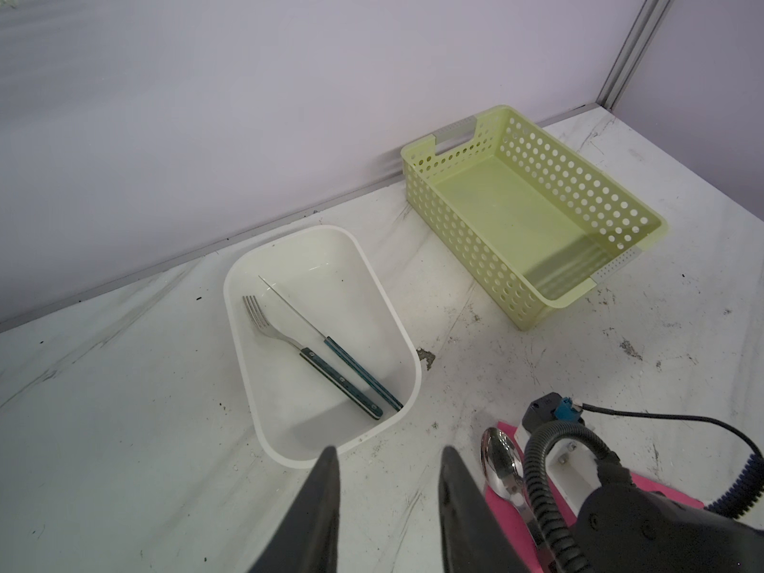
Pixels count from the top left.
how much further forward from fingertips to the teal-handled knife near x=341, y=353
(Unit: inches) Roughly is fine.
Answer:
9in
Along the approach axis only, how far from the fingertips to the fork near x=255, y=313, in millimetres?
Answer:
286mm
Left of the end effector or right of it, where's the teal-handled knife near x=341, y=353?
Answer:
left
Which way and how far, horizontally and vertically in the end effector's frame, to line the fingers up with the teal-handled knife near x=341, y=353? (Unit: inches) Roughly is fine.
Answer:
left: 2in / down: 6in
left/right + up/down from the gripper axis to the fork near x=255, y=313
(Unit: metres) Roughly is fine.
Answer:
left: 0.17m / down: 0.13m
